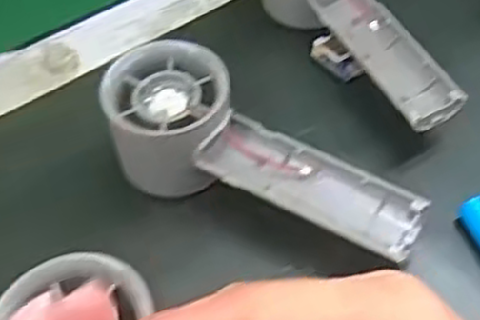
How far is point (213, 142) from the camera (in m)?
0.32
